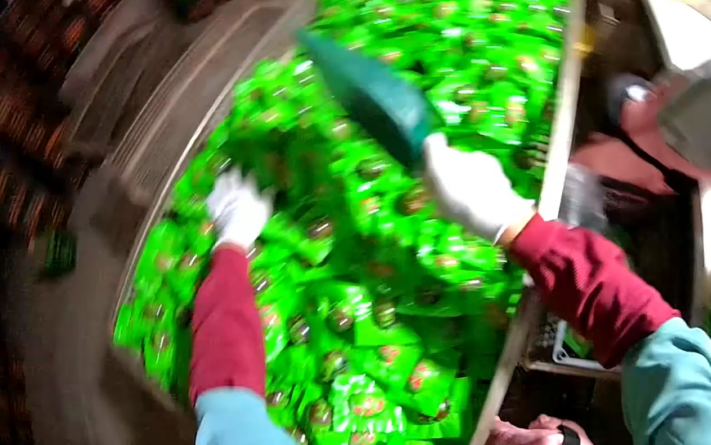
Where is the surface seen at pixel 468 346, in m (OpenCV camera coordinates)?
(0.150, 0.171, 0.435)

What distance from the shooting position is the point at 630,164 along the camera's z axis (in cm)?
58.9

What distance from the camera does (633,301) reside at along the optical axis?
0.797ft

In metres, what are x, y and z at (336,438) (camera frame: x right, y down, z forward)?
(-0.036, 0.283, 0.393)

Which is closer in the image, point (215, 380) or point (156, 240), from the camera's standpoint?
point (215, 380)

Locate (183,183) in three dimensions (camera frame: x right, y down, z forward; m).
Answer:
(-0.346, -0.074, 0.626)

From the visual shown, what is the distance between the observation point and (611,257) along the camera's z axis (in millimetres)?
265

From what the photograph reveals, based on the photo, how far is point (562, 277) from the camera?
28.0 centimetres

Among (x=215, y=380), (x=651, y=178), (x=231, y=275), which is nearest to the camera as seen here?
(x=215, y=380)

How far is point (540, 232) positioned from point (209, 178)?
1.752 ft

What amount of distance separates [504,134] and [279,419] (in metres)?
0.585

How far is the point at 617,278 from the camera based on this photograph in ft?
0.832

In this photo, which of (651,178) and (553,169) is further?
(651,178)

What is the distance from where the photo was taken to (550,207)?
415 millimetres

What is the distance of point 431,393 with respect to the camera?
405 mm

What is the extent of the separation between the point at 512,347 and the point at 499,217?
0.180 m

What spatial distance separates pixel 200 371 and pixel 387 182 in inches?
16.61

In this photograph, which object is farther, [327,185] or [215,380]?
[327,185]

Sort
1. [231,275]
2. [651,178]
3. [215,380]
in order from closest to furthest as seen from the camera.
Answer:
[215,380], [231,275], [651,178]

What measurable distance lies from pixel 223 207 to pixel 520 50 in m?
0.593

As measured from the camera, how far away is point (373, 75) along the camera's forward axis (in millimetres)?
676

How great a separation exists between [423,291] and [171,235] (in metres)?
0.475

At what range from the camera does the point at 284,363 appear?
471 mm
